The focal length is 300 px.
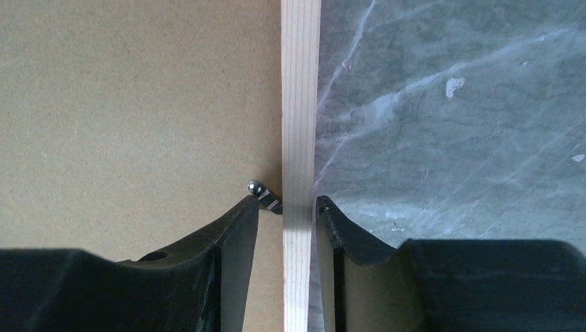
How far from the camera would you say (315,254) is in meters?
0.173

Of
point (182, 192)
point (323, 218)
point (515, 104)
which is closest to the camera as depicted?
point (323, 218)

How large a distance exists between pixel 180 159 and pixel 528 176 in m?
0.181

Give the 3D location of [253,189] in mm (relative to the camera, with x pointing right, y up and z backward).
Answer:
(-23, -13, -158)

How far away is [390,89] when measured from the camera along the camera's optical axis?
0.453 feet

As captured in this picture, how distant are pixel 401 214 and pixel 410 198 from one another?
0.036 feet

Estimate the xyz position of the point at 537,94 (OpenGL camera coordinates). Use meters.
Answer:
(0.109, 0.032, -0.135)

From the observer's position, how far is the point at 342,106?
0.142 metres

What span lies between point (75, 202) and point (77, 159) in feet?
0.096

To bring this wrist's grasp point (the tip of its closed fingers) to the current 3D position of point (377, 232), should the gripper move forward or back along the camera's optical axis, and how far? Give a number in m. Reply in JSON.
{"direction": "forward", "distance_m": 0.024}

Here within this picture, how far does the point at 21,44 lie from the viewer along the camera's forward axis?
0.136 metres

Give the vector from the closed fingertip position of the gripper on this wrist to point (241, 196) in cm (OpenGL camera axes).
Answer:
(-2.5, 0.1, -1.5)

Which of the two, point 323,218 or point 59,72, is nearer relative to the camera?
point 323,218

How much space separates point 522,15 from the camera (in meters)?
0.122

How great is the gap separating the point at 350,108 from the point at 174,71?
0.084 meters

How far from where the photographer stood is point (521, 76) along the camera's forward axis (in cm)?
13.2

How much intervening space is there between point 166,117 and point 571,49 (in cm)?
18.4

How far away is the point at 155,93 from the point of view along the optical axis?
14.3 cm

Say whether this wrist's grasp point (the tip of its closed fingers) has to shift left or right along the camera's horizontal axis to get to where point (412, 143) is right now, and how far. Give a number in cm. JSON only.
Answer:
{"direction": "right", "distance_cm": 6.2}

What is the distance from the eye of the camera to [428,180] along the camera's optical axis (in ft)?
0.515

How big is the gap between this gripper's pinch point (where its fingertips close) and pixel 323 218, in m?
0.039

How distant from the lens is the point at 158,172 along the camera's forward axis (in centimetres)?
16.1

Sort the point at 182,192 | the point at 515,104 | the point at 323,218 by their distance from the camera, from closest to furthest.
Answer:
the point at 323,218, the point at 515,104, the point at 182,192

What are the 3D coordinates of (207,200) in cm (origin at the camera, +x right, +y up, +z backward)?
(-5.1, -2.0, -16.7)

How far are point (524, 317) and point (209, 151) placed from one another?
144 mm

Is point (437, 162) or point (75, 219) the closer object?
point (437, 162)
